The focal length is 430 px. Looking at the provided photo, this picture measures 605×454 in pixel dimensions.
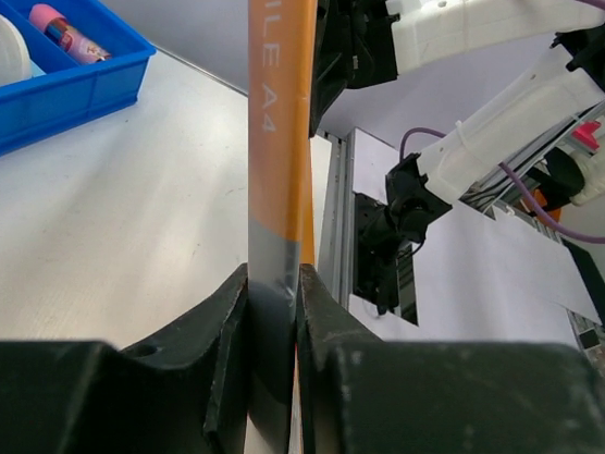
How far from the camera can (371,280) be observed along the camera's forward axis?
59.3 centimetres

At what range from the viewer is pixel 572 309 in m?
0.84

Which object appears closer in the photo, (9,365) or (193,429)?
(9,365)

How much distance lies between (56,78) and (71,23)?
18.7cm

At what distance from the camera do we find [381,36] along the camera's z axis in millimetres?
379

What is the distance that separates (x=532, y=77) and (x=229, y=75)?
50.9 centimetres

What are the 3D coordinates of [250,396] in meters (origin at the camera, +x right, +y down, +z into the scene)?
(-0.015, 0.048, 0.122)

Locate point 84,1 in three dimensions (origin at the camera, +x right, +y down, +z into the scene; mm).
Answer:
(-278, -287, 530)

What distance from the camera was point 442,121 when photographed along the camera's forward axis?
81.8 cm

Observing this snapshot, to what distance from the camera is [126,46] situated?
53.3 centimetres

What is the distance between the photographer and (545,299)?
813 millimetres

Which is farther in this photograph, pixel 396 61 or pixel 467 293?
pixel 467 293

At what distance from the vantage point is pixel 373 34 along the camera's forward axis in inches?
14.89

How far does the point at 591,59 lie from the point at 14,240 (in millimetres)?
557

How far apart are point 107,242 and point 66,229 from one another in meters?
0.04

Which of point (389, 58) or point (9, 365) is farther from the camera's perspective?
point (389, 58)

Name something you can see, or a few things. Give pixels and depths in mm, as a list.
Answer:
- orange folder (281,122): 98 mm

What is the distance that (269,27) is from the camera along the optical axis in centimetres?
9.4
